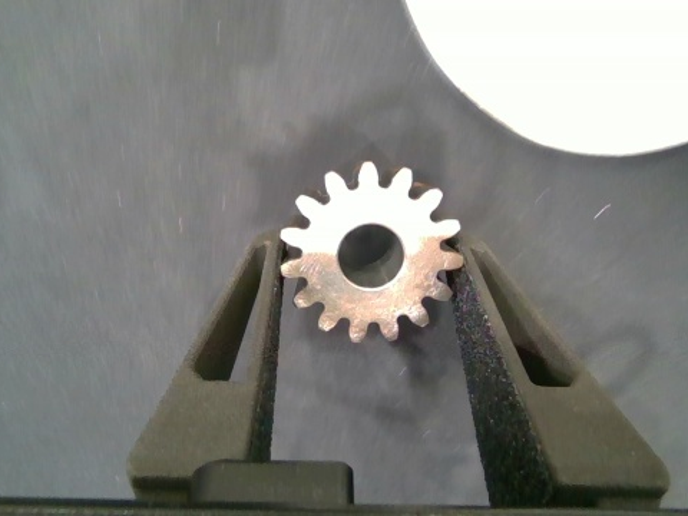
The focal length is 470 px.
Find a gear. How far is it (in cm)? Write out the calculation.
Location: (371, 284)
Edges: (367, 162), (374, 321)
Size in the image = sqrt((374 - 367)^2 + (321 - 162)^2) = 159 px
Physical size ≈ 4.1 cm
Distance = focal length * physical size / size in the image = 470 * 4.1 / 159 = 12.1 cm
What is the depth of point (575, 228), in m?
0.15
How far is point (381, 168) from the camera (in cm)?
14.6
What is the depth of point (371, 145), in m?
0.14
